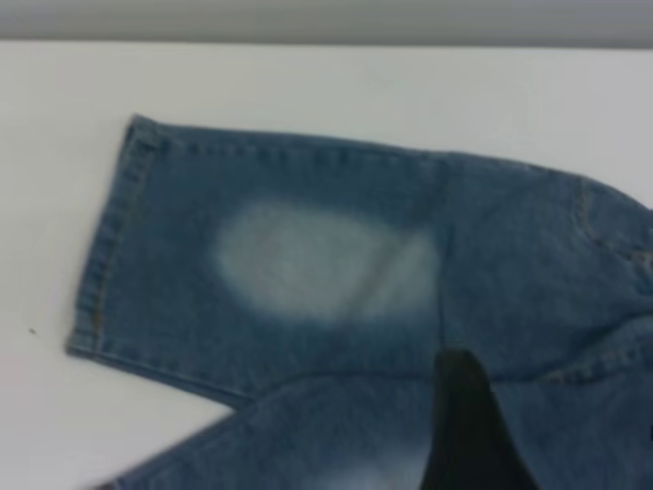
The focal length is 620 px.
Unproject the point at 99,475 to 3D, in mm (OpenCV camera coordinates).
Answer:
(-126, 121, 339)

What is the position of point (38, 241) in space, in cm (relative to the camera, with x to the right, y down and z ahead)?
(-18.9, -0.6, 40.3)

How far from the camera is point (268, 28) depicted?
581 mm

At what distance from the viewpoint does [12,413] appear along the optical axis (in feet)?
1.139

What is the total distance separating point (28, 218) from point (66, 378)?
0.114 m

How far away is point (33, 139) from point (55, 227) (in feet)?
0.242

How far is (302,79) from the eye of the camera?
0.515 meters

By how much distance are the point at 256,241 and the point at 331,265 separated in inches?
2.06

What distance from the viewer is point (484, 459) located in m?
0.087

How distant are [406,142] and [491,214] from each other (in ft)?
0.302

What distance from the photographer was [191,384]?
1.167ft

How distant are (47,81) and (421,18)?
1.089 feet

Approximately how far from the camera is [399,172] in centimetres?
45.2

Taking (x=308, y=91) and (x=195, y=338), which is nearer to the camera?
(x=195, y=338)

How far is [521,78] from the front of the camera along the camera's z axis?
0.524 meters

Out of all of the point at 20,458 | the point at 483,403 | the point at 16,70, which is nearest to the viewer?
the point at 483,403

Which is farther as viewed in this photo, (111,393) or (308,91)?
(308,91)

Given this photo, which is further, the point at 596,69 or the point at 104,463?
the point at 596,69

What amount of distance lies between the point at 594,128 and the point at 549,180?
3.56 inches

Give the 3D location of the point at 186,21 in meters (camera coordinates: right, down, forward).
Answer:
(-0.132, -0.206, 0.566)

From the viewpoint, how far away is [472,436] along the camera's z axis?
9.3cm

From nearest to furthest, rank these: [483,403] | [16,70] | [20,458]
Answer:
[483,403] → [20,458] → [16,70]

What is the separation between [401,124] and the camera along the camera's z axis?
1.611 ft
